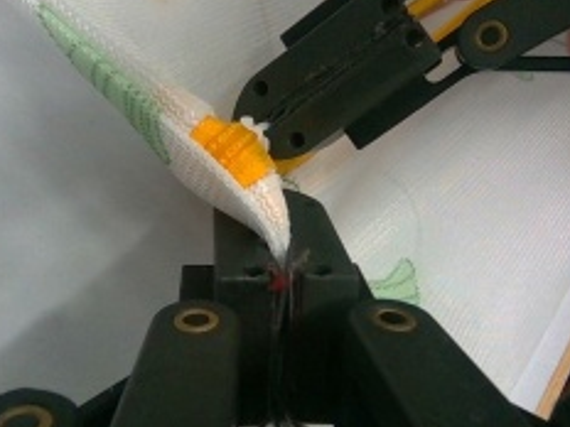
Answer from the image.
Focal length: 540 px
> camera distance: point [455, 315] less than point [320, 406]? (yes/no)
No.
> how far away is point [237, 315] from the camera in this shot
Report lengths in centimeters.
7.8
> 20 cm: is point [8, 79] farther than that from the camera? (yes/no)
No.
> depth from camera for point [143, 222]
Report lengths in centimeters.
12.5
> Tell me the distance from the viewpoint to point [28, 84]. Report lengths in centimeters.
12.3
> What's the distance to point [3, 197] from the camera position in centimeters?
11.4
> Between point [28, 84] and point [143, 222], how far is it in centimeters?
4.4
